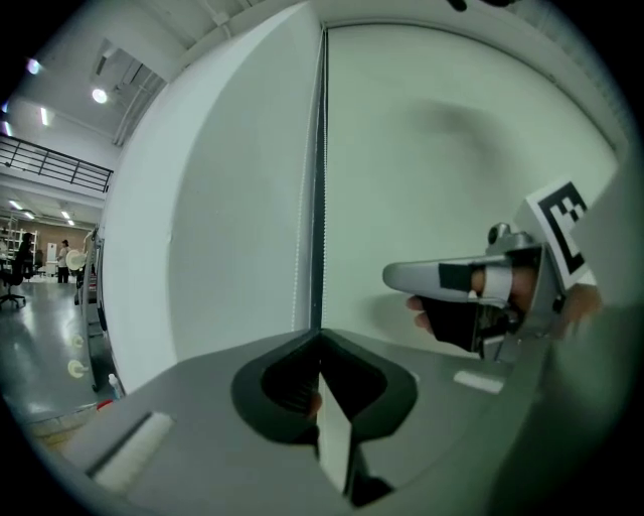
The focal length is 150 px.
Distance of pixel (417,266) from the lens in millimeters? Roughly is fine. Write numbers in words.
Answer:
One hundred five millimetres
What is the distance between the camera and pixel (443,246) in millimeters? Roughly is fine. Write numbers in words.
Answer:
Two hundred five millimetres
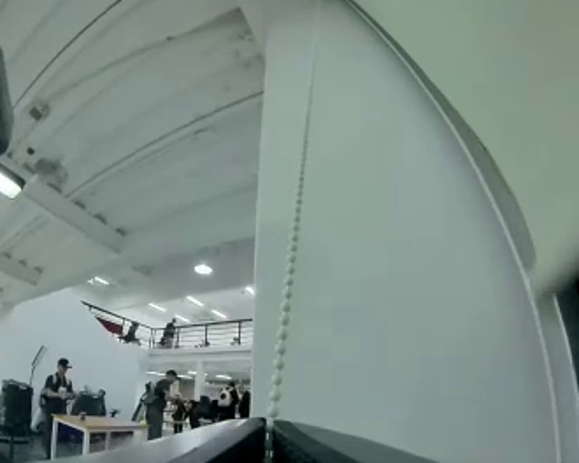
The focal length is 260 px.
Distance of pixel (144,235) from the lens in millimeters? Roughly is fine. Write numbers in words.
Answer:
Two thousand twenty-two millimetres
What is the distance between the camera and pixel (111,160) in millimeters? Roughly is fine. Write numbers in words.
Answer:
One thousand four hundred ninety-five millimetres
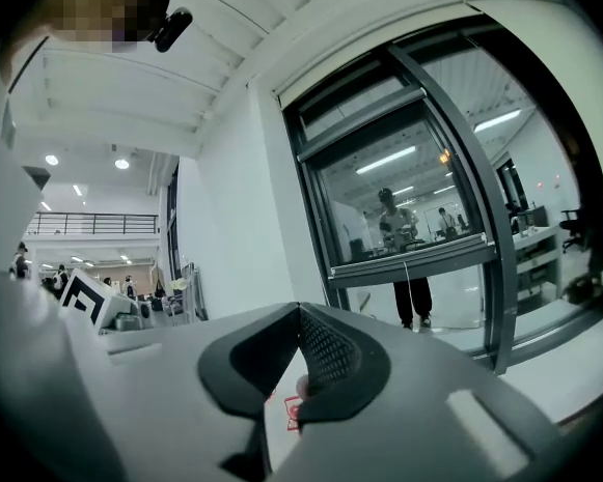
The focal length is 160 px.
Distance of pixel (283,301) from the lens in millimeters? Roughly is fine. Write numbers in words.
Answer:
Six hundred seventy-three millimetres
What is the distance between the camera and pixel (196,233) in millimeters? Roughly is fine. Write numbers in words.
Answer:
One thousand three hundred ninety-five millimetres
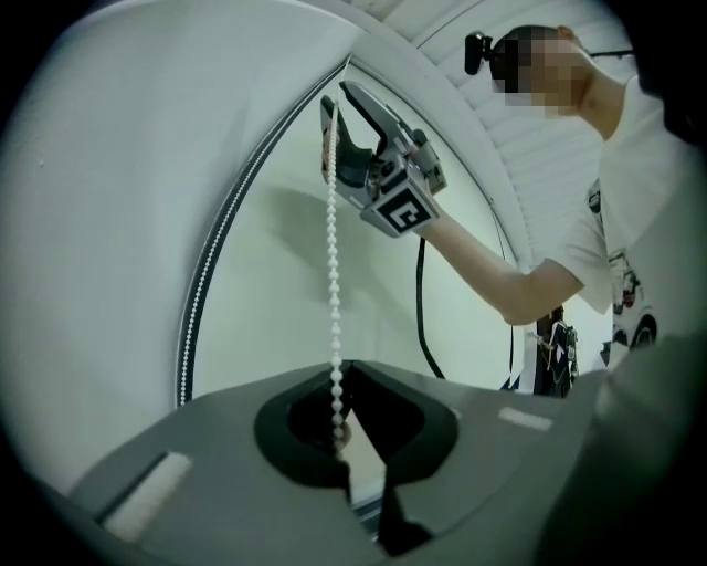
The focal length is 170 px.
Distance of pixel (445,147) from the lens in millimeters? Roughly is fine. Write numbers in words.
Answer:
Eight hundred twenty-six millimetres
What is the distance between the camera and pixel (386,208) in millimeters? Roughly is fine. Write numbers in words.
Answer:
One hundred sixty-seven millimetres
